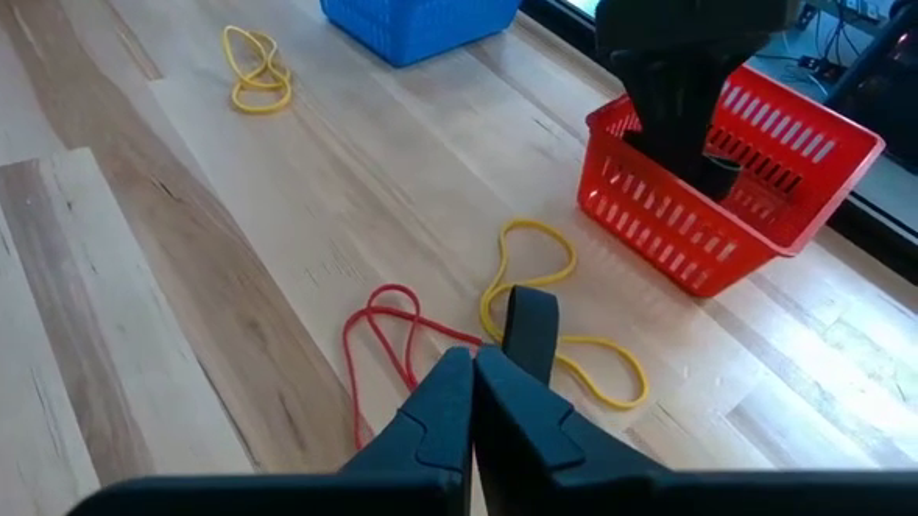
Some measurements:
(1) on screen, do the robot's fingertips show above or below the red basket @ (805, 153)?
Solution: below
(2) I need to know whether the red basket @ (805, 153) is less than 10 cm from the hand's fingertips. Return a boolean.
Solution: false
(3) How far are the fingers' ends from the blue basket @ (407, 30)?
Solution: ~29 cm
